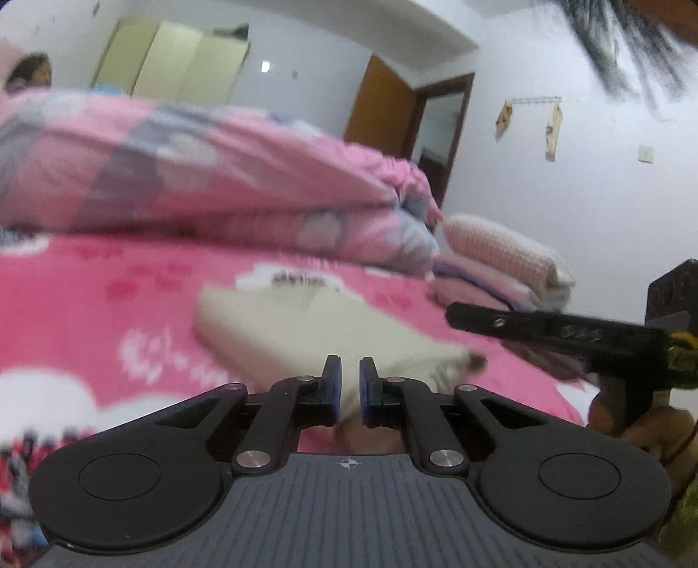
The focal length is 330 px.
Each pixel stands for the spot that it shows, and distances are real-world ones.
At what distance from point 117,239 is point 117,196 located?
0.089 metres

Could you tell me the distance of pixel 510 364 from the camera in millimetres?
468

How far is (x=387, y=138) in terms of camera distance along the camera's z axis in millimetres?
2715

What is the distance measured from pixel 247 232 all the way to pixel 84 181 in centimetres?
41.2

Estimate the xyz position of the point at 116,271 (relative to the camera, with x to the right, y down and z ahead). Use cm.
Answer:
(-34.8, -2.6, 39.9)

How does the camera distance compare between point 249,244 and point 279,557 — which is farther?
point 249,244

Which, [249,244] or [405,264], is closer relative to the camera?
[249,244]

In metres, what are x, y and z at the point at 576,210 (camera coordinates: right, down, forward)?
(1.170, -0.401, 1.360)

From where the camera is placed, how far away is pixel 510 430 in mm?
67

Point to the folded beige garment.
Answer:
[306, 323]

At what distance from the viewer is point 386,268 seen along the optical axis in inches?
39.80

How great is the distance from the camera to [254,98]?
2278 millimetres

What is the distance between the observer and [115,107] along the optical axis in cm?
45.4

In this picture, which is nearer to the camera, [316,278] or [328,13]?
[316,278]

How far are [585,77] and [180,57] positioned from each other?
2.590m

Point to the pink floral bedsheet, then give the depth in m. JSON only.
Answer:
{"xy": [87, 297], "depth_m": 0.287}

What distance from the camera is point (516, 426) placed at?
0.245 ft

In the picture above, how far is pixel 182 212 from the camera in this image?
613 millimetres

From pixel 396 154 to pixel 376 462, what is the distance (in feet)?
10.238

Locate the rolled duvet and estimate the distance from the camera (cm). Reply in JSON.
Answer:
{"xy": [196, 175], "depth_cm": 56.8}
